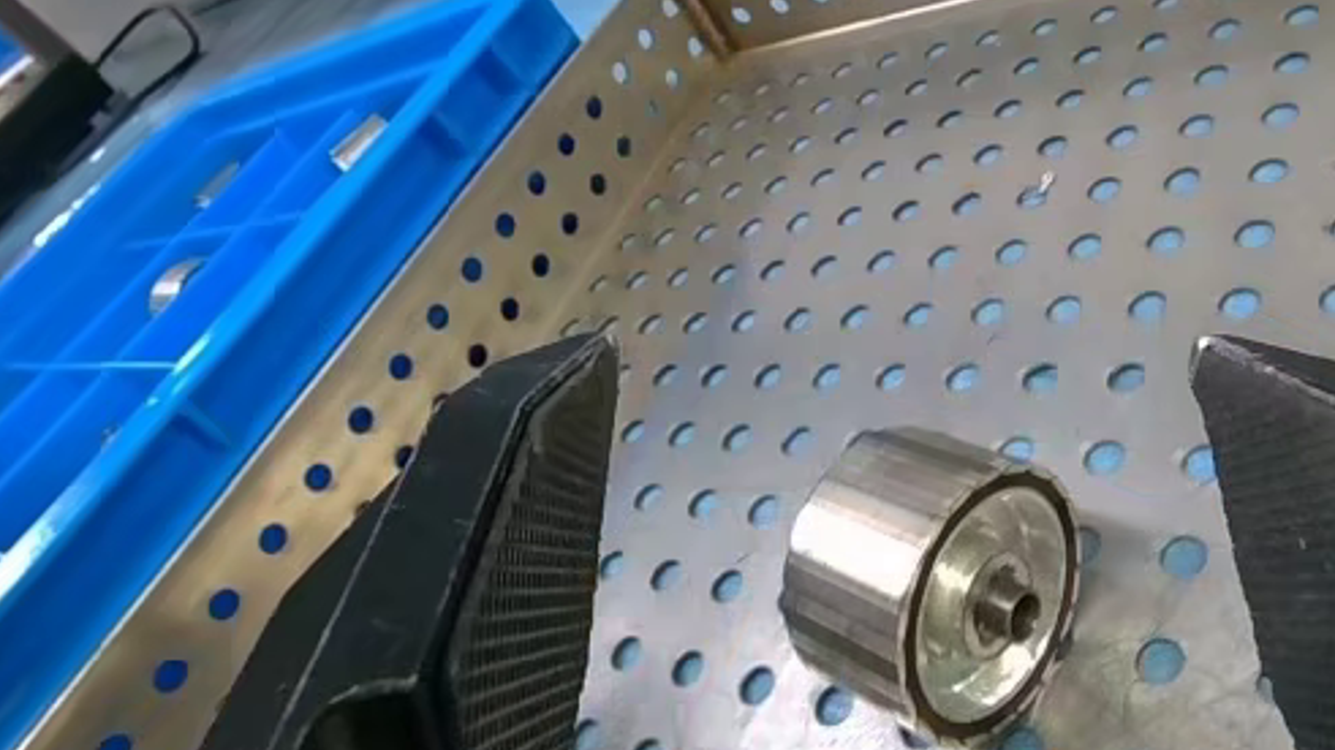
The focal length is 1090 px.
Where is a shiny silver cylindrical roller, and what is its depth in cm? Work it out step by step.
Location: (933, 566)
Edges: (799, 511), (1062, 642)
Apparent size = √((1062 − 799)² + (642 − 511)²) = 294 px
Actual size ≈ 3.9 cm
Distance from the camera = focal length × actual size / apparent size = 1090 × 3.9 / 294 = 14.5 cm
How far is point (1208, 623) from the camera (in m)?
0.136
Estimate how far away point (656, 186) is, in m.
0.296
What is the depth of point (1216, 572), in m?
0.141
